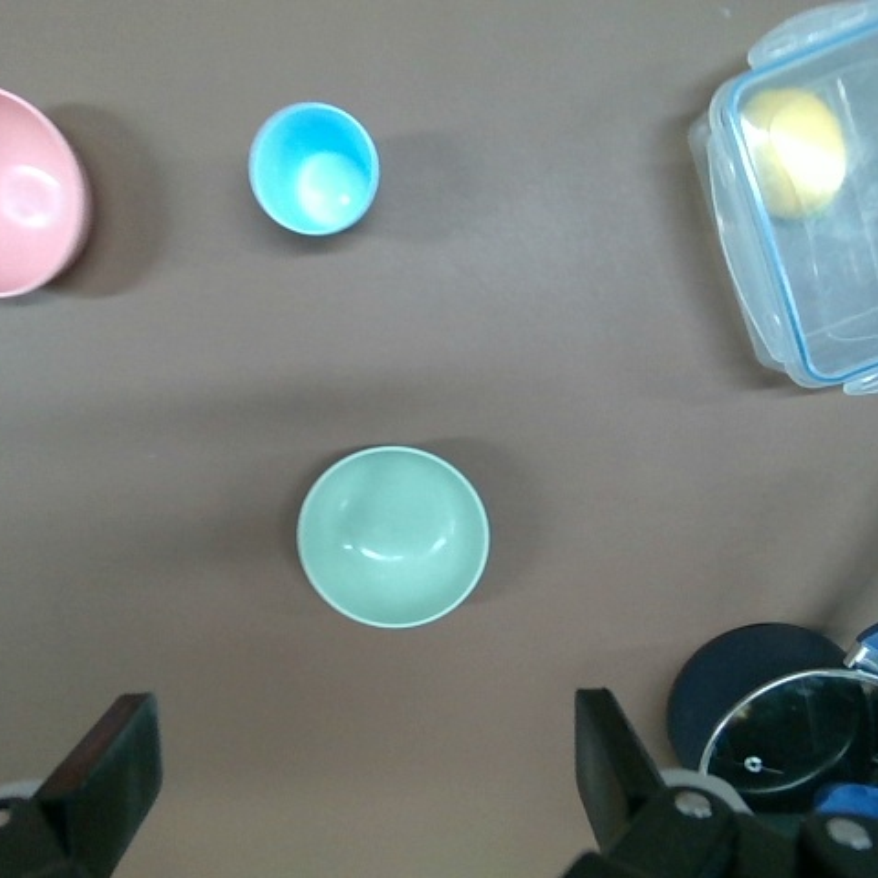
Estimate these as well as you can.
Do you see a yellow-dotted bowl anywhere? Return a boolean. False
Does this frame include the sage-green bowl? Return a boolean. True
